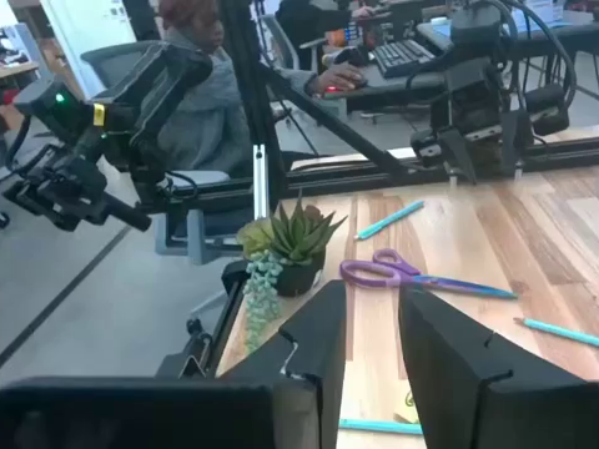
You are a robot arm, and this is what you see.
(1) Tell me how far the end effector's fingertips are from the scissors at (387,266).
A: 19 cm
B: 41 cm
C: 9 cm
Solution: B
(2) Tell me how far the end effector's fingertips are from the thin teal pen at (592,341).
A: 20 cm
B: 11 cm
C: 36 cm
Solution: C
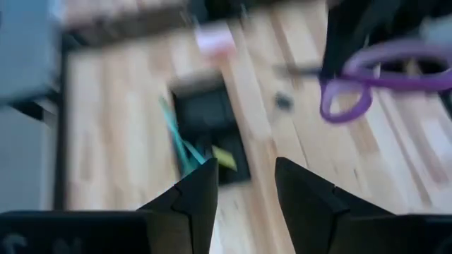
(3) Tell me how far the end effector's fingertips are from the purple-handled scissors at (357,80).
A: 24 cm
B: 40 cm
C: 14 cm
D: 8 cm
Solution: C
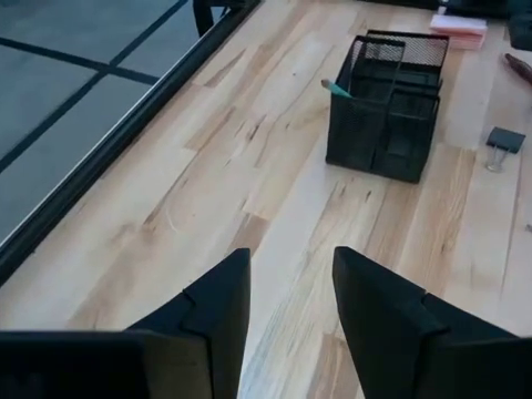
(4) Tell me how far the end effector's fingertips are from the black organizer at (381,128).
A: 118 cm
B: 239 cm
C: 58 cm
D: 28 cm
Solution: D
